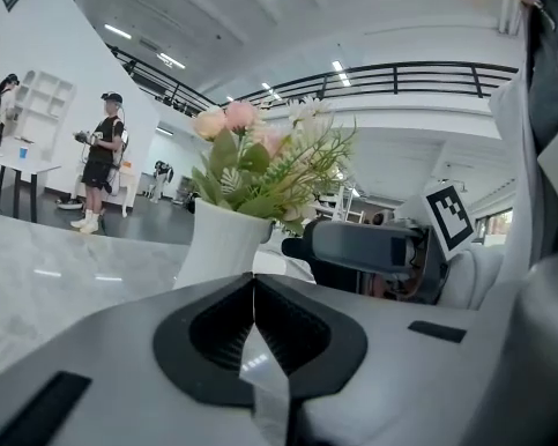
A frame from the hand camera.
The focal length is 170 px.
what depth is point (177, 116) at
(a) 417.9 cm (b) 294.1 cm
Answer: a
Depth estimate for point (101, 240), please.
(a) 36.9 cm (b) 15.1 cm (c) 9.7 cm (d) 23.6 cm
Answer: a
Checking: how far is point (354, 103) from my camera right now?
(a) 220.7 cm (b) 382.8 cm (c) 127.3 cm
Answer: a
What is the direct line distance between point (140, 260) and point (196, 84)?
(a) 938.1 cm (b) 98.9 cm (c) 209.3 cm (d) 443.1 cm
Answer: a
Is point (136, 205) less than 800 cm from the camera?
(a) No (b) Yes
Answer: b
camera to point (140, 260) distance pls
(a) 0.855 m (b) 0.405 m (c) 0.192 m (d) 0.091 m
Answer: b
